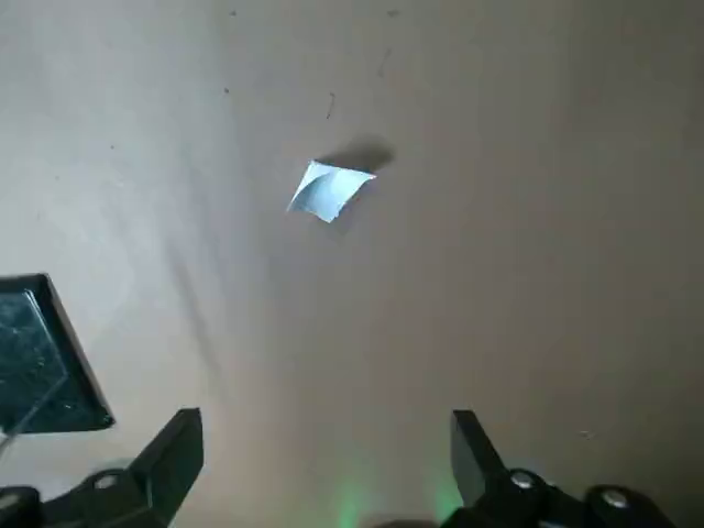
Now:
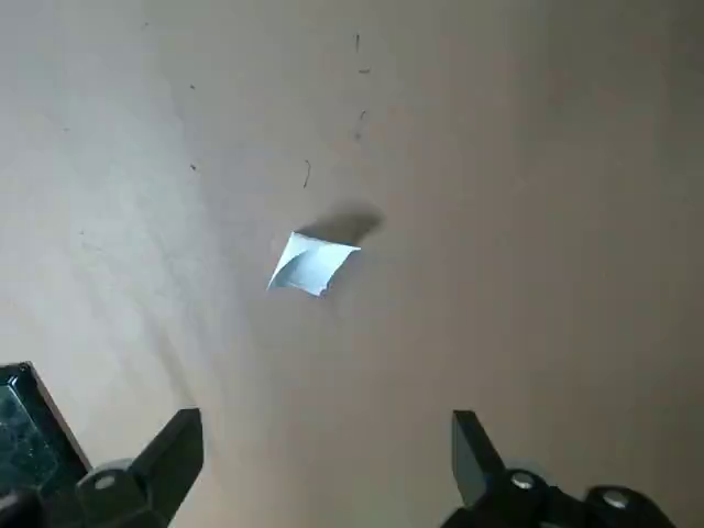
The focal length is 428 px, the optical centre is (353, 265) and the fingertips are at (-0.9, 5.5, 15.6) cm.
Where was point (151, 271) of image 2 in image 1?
[174, 190]
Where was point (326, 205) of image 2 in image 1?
[344, 137]
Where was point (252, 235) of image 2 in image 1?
[274, 160]
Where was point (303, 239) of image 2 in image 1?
[322, 165]
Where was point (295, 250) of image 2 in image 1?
[315, 173]
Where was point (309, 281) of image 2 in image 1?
[324, 206]
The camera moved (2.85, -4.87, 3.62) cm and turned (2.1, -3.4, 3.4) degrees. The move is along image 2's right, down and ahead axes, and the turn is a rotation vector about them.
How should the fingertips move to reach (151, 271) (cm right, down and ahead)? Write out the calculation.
Match in image 1: (174, 190)
Lens distortion: small
With the camera's turn undone = (174, 190) rotated by (-2.1, 3.4, -3.4) degrees = (200, 217)
Parallax in y = 217 - 271 = -54 px
Pixels from centre = 217 - 265 = -48 px
Depth = (focal length * move down - pixels from centre * move ahead) / parallax = (428 * (-4.87) - (-48) * 3.62) / (-54) = (-2084.36 - (-173.76)) / (-54) = -1910.6 / (-54) = 35.4 cm
Right of the camera ~ -16.9 cm
Down from the camera ~ 0.4 cm
Offset = (right, down, depth) - fingertips = (-16.9, 0.4, 35.4) - (-0.9, 5.5, 15.6) = (-16.0, -5.1, 19.8) cm
Between the fingers? no
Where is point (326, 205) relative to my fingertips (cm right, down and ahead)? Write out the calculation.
Match in image 1: (344, 137)
Lens distortion: small
With the camera's turn undone = (344, 137) rotated by (-2.1, 3.4, -3.4) degrees = (362, 154)
Parallax in y = 154 - 205 = -51 px
Pixels from centre = 154 - 265 = -111 px
Depth = (focal length * move down - pixels from centre * move ahead) / parallax = (428 * (-4.87) - (-111) * 3.62) / (-51) = (-2084.36 - (-401.82)) / (-51) = -1682.54 / (-51) = 33.0 cm
Right of the camera = (x - centre x) * depth / focal length = (326 - 353) * 33.0 / 428 = -2.1 cm
Down from the camera = (y - centre y) * depth / focal length = (205 - 265) * 33.0 / 428 = -4.6 cm
Offset = (right, down, depth) - fingertips = (-2.1, -4.6, 33.0) - (-0.9, 5.5, 15.6) = (-1.2, -10.1, 17.4) cm
Between the fingers? no
